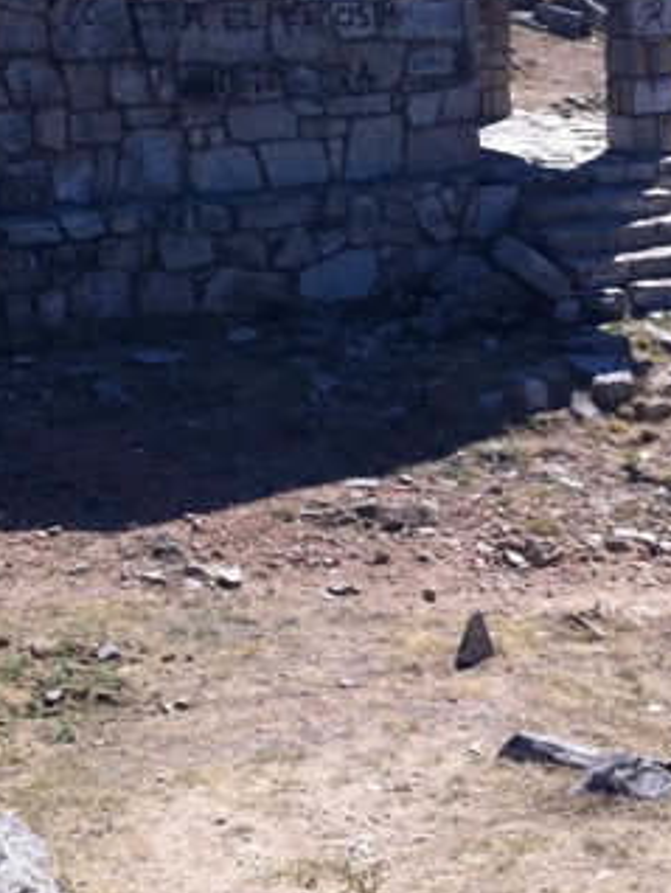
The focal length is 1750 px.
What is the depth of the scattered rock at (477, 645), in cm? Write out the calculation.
Opposite edges: (481, 611), (460, 672)
True size: about 26.7 cm
Size in pixels = sqrt((481 - 460)^2 + (672 - 611)^2) = 65 px
Distance from the camera = focal length * true size / size in pixels = 1750 * 26.7 / 65 = 718.8 cm
